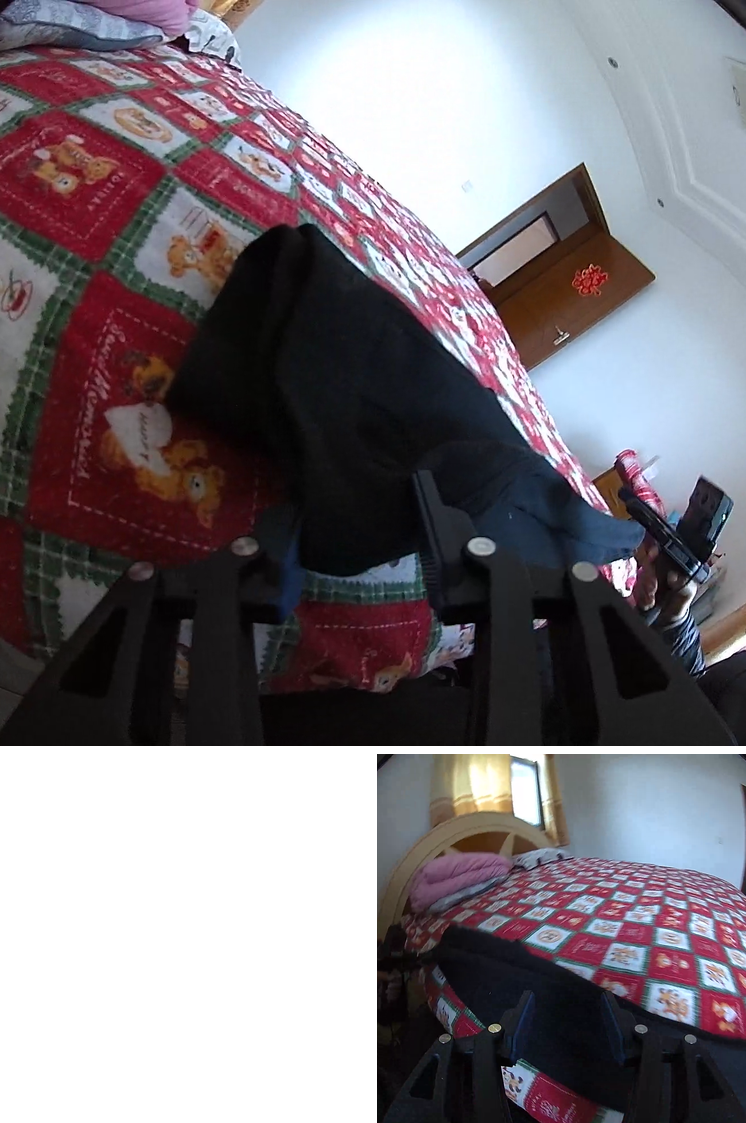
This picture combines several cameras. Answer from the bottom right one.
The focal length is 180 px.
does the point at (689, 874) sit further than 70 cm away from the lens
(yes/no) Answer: yes
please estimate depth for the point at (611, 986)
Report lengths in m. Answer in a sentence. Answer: The point at (611, 986) lies at roughly 0.254 m from the camera.
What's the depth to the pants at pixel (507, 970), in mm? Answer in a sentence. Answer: Along the camera's viewing axis, the pants at pixel (507, 970) is 294 mm out.
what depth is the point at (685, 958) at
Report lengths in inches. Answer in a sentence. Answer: The camera sees the point at (685, 958) at a depth of 10.6 in.
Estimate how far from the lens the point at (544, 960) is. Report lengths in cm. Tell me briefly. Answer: The point at (544, 960) is at a depth of 30.9 cm.
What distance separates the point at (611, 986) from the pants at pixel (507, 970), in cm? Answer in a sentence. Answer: The actual distance between the point at (611, 986) and the pants at pixel (507, 970) is close to 17.7 cm.
